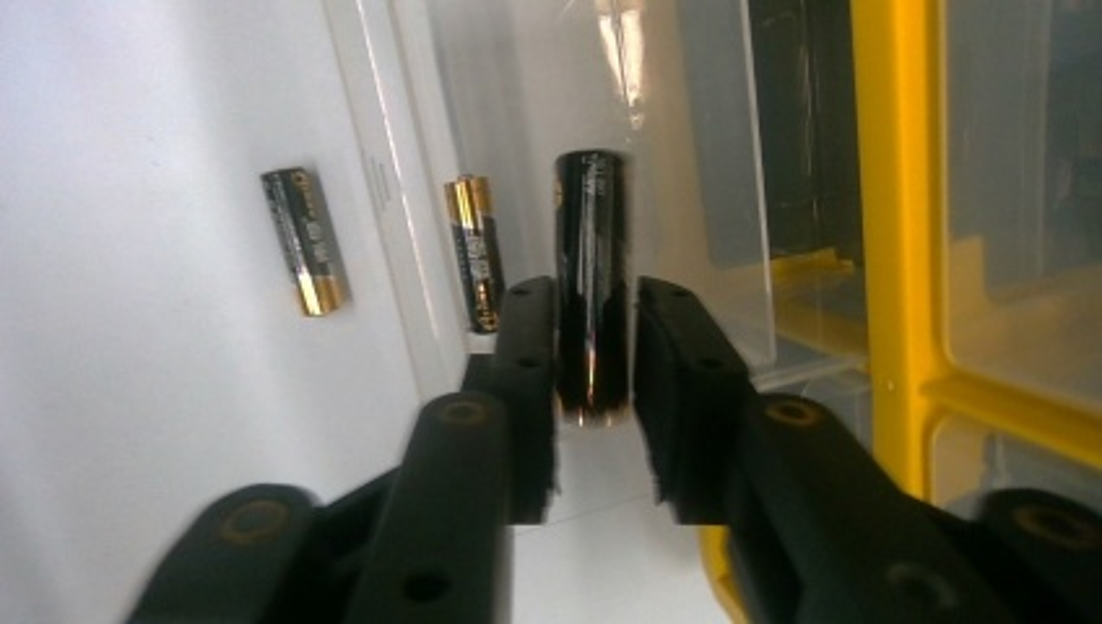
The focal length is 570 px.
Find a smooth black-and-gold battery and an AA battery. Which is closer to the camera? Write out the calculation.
Smooth black-and-gold battery: at (289, 183), depth ≈ 18.2 cm
AA battery: at (591, 383), depth ≈ 9.9 cm
Depths: 9.9 < 18.2
Closer: AA battery
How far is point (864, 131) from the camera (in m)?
0.11
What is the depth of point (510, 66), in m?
0.20
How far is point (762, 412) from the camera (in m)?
0.07
